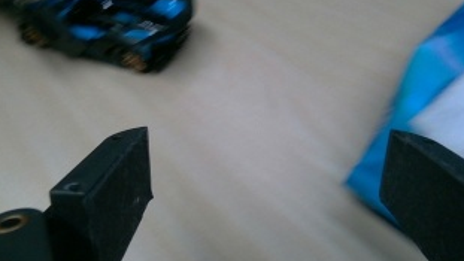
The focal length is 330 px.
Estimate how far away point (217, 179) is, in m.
0.19
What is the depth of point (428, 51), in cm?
17.9
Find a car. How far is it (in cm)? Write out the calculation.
Pixel: (126, 32)
Edges: (22, 18), (186, 35)
Span in the image = sqrt((186 - 22)**2 + (35 - 18)**2) = 165 px
True span ~ 11.4 cm
Distance = focal length * true span / span in the image = 330 * 11.4 / 165 = 22.8 cm
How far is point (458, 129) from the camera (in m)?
0.13
